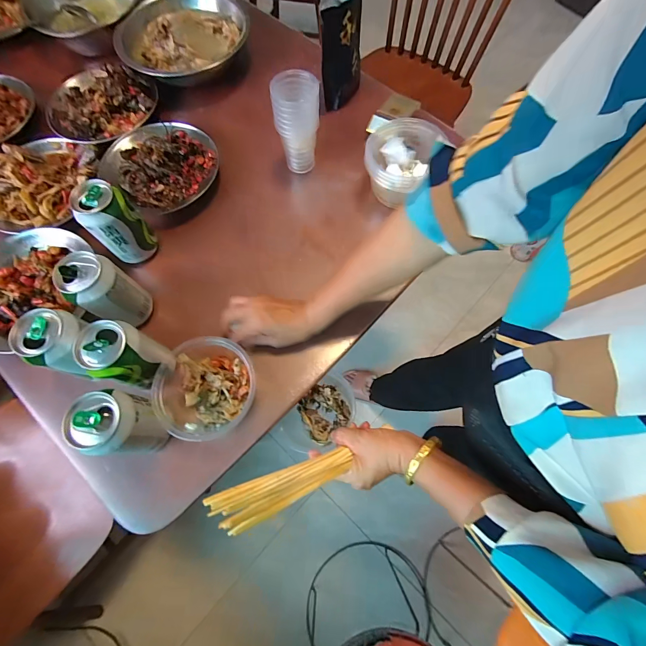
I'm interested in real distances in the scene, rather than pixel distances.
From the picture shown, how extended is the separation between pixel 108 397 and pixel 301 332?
0.713 ft

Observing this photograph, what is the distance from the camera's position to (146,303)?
46.0 cm

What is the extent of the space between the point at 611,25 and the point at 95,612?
1488 mm

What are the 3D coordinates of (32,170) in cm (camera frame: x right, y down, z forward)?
(-45.5, -23.9, 51.4)

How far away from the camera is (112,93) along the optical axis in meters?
0.571

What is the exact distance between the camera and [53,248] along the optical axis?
1.632ft

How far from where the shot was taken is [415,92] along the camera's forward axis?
115.5 centimetres

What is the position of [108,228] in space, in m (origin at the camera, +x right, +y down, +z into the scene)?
(-0.279, -0.122, 0.427)

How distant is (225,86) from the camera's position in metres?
0.651

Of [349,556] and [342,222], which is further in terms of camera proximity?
[349,556]

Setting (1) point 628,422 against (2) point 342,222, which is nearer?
(1) point 628,422

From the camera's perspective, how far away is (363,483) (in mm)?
382

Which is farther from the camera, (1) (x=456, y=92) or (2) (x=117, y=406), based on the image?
(1) (x=456, y=92)

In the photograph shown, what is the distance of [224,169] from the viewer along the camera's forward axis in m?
0.554

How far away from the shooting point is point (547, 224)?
0.246m

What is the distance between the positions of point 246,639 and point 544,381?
45.55 inches

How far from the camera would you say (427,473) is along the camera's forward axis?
0.343 m

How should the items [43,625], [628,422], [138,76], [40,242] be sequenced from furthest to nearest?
[43,625], [138,76], [40,242], [628,422]

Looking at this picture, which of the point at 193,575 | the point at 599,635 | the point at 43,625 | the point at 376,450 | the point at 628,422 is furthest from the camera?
the point at 193,575

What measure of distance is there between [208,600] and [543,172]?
1.265 metres

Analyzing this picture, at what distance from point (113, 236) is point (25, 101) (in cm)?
43.0

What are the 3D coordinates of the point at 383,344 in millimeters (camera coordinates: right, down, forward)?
(223, 81, 1212)

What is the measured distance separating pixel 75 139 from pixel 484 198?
66.8 cm
